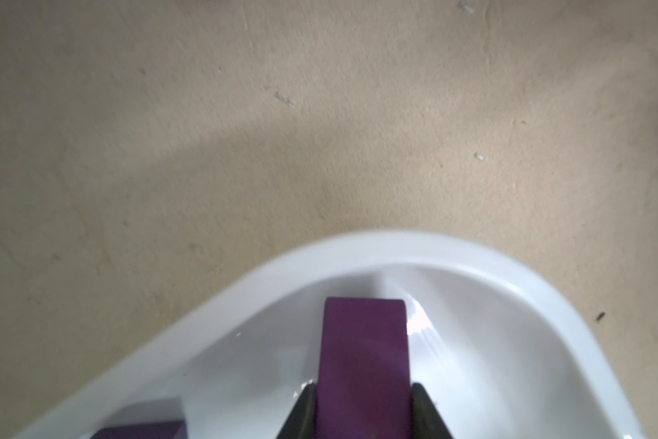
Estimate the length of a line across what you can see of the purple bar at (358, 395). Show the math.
True span ≈ 2.8 cm
Opposite edges: (317, 395), (411, 395)
Span in pixels = 411 − 317 = 94 px
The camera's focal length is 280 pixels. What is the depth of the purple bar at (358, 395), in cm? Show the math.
Distance = focal length × true span ÷ span in pixels = 280 × 2.8 ÷ 94 = 8.3 cm
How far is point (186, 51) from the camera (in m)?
0.095
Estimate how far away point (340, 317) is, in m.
0.093
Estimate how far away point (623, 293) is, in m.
0.129
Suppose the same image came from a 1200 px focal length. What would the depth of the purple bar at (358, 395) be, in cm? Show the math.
Distance = focal length × true span ÷ span in pixels = 1200 × 2.8 ÷ 94 = 35.7 cm
